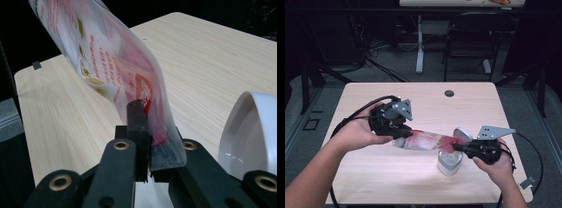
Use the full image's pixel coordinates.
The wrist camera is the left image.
The depth of the pouch @ (118, 65) is 13 cm.
Straight-line distance, the pouch @ (118, 65) to the surface at (186, 18): 60 cm.
Of the surface at (233, 145) and the surface at (186, 18), the one farther from the camera is the surface at (186, 18).
The camera sees the surface at (240, 102) at a depth of 13 cm.
